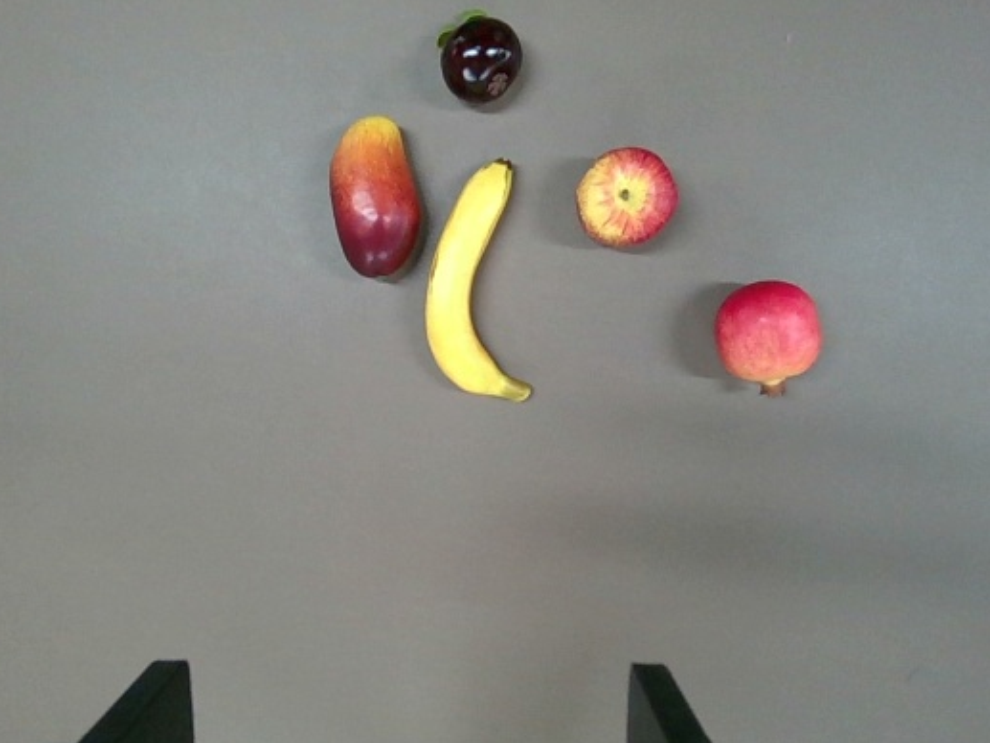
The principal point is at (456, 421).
Q1. What is the position of the small red apple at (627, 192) expressed in the camera frame? Axes: x right, y down, z forward. Answer in cm.
A1. (12.3, -16.5, 53.3)

Q2. In cm, what is the displacement from the camera's optical center to the banana? Use the axes x right, y down, z forward.
A2. (0.3, -5.3, 59.4)

Q3. Camera-frame coordinates of the pomegranate (x right, y down, z forward), in cm?
A3. (22.5, -6.9, 53.5)

